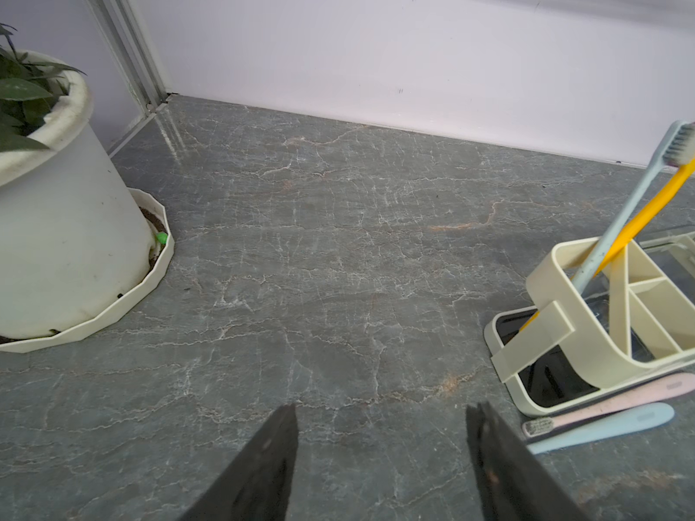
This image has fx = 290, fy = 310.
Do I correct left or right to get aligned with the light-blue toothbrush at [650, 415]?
Right.
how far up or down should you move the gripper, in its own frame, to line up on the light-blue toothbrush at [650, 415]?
Down: 13.1 cm.
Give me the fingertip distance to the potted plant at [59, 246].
24.1 cm.
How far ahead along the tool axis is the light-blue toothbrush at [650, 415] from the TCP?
9.8 cm.
